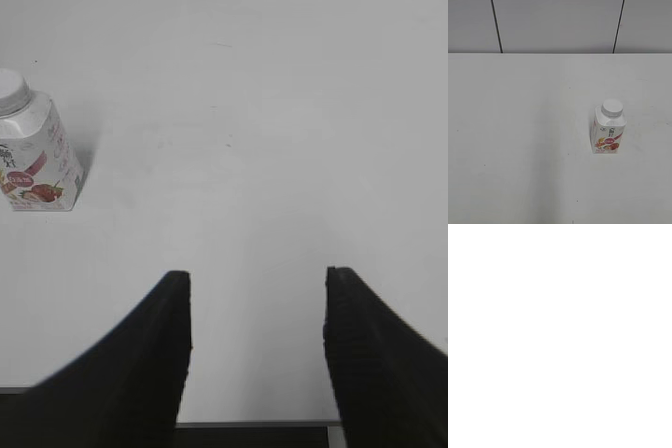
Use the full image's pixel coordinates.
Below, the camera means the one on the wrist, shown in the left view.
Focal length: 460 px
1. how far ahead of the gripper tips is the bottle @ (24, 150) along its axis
Approx. 0.25 m
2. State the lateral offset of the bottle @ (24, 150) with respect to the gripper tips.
Left by 0.18 m
